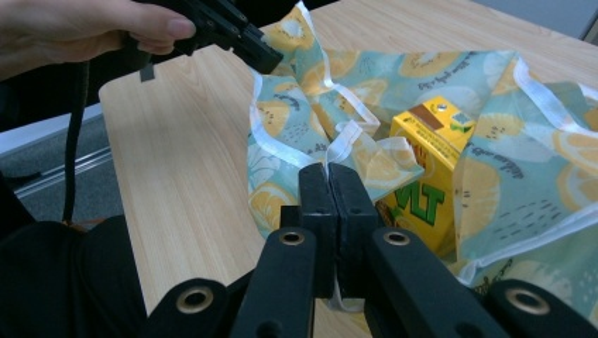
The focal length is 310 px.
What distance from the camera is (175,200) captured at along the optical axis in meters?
0.303

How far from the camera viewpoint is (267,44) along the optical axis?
0.869 ft

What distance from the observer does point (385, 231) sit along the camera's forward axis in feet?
0.240

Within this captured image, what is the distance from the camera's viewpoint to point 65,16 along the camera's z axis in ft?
0.716

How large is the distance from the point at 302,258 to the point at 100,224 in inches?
17.14

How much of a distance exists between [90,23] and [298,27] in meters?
0.156

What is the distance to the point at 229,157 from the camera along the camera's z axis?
334 millimetres

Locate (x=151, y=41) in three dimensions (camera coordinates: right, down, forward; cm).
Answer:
(-12.3, -10.7, 25.6)

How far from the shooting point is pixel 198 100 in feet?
1.341

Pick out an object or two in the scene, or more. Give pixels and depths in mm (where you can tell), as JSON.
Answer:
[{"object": "yellow drink carton", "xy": [426, 169], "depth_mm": 183}, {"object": "white-taped hem", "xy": [339, 151]}]

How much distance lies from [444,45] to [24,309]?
58.4 cm

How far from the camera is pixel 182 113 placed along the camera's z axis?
0.394m

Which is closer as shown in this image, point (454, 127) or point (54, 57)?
point (454, 127)

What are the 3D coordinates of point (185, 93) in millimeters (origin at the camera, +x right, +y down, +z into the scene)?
(-156, -104, 423)

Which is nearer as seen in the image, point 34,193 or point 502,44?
point 502,44

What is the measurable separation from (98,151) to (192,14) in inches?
52.91

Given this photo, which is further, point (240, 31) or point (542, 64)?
point (542, 64)

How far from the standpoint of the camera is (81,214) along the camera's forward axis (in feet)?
3.768
